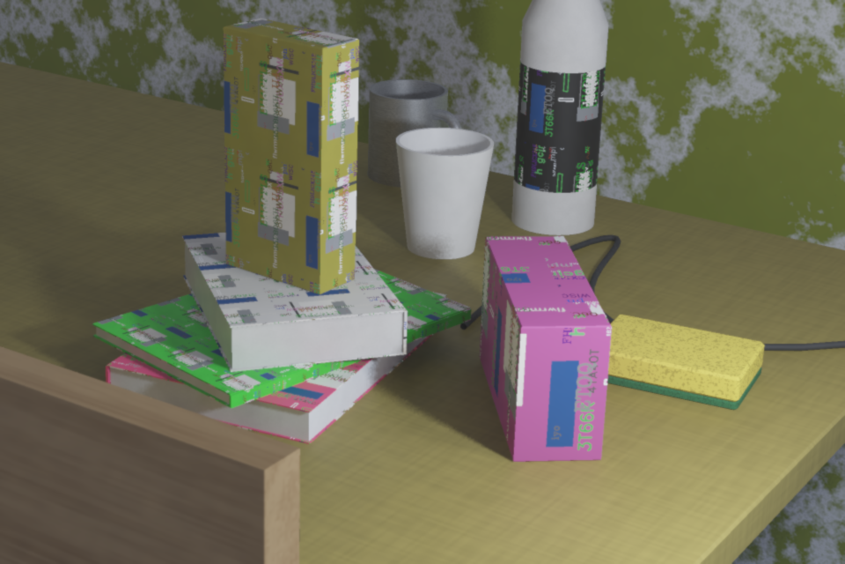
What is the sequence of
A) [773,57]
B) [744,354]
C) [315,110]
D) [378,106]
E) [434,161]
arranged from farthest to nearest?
[773,57]
[378,106]
[434,161]
[744,354]
[315,110]

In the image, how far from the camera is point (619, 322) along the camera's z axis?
1.277m

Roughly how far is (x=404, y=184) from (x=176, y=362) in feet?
1.163

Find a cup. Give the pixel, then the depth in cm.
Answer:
[443,189], 142.8 cm

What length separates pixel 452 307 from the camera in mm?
1270

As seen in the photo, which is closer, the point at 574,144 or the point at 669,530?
the point at 669,530

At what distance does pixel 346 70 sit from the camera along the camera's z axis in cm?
115.6

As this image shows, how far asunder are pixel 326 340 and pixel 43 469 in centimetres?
54.1

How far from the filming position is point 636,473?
1.105 m

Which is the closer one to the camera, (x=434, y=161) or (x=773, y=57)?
(x=434, y=161)

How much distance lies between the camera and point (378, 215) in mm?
1562

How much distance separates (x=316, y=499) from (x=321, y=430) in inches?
3.69

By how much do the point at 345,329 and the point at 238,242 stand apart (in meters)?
0.119

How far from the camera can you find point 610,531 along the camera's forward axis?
3.390ft

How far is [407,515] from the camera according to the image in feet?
3.424

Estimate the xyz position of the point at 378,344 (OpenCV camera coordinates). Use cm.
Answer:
(-3.0, 4.3, 117.9)

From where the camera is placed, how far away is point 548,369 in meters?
1.092

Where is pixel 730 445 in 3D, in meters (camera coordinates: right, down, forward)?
(0.209, 0.111, 1.147)
